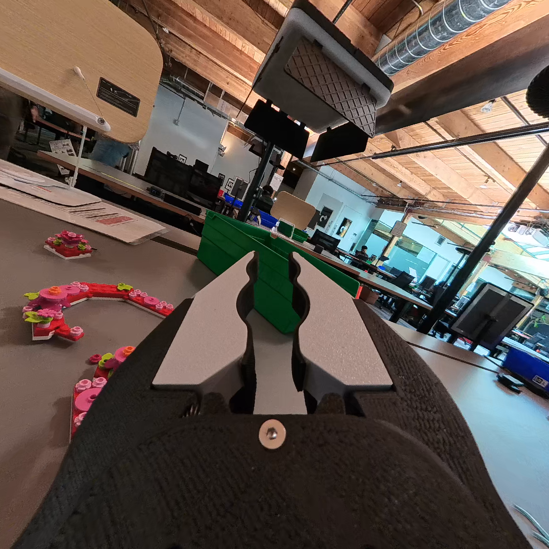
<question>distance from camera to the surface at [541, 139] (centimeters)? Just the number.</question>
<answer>318.2</answer>
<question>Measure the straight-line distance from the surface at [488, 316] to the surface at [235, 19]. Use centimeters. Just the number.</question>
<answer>494.7</answer>
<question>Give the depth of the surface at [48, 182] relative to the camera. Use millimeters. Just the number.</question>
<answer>488</answer>
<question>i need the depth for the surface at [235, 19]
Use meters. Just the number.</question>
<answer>3.468</answer>
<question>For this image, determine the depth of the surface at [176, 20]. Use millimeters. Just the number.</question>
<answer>4231</answer>
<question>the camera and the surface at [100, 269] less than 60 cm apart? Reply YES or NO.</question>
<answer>YES</answer>
